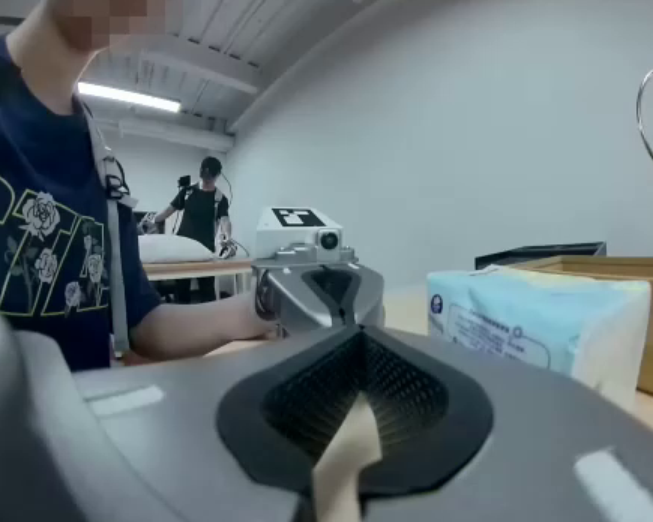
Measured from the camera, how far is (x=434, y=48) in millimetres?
881

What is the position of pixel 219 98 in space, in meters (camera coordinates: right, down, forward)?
(-1.724, -2.374, 2.801)

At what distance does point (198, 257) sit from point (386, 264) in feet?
4.096

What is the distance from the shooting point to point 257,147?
2.551 metres

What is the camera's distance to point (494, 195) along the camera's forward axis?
860mm

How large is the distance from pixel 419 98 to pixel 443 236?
835 millimetres

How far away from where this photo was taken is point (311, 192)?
1855mm

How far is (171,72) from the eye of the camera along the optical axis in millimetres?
2112

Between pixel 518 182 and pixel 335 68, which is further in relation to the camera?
pixel 335 68

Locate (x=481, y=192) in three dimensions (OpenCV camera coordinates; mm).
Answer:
(747, -311, 906)

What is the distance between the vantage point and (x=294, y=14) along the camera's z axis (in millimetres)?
1435

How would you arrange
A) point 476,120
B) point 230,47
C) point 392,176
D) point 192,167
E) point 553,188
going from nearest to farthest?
point 553,188 → point 476,120 → point 392,176 → point 230,47 → point 192,167

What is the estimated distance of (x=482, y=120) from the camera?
32.11 inches

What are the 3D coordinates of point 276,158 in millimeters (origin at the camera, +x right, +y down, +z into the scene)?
(-546, -1059, 2222)

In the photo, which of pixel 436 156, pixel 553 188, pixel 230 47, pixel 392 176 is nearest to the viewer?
pixel 553 188

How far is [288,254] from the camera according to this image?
220 millimetres

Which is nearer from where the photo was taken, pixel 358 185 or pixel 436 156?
pixel 436 156

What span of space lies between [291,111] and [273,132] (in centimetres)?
37.2

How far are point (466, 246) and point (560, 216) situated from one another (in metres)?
0.471

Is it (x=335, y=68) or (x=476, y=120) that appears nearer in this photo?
(x=476, y=120)

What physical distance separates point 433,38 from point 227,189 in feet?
11.081

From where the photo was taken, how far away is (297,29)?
1627 mm

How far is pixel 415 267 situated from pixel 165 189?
3915mm
